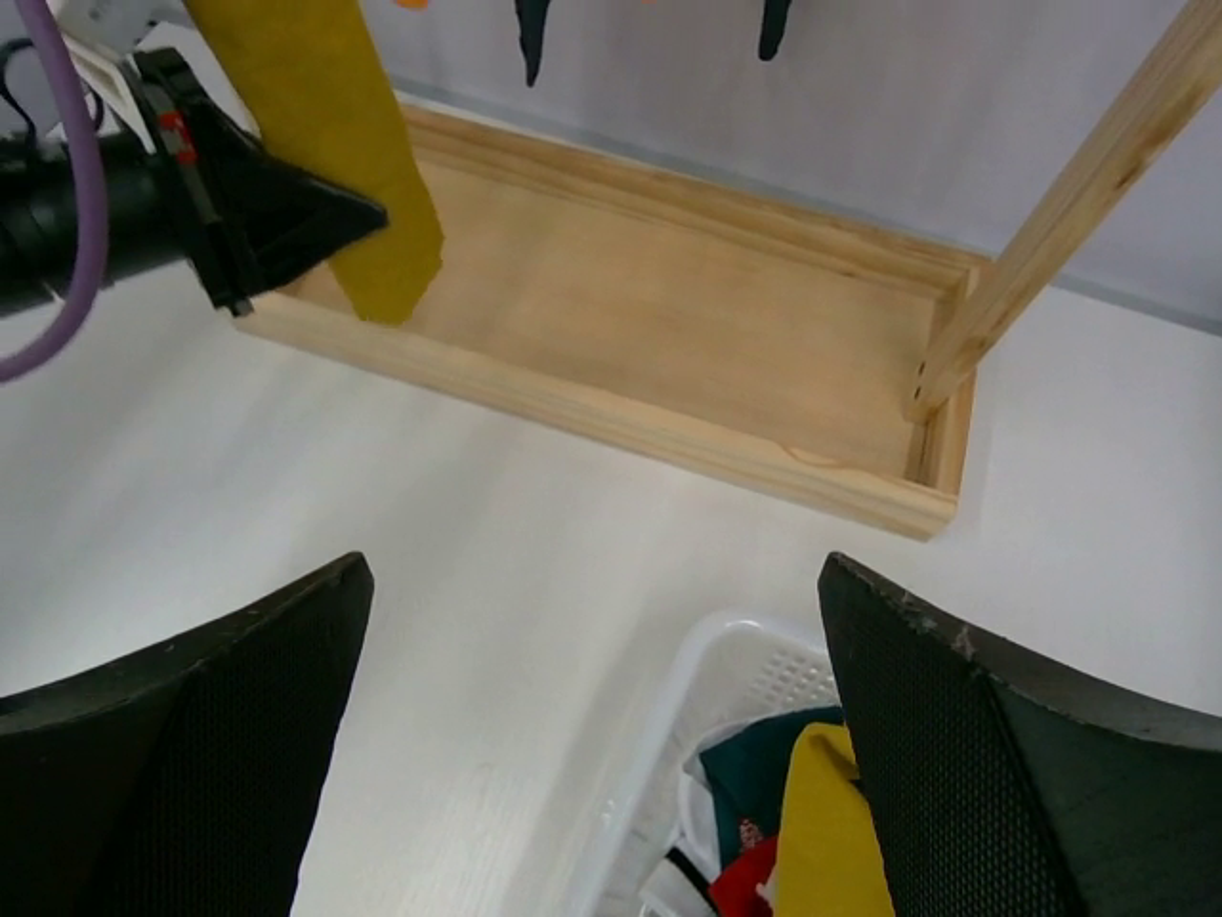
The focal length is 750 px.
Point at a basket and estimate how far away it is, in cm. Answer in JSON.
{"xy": [739, 667], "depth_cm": 43.4}
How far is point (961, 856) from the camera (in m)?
0.092
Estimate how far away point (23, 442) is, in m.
0.556
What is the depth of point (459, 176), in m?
0.680
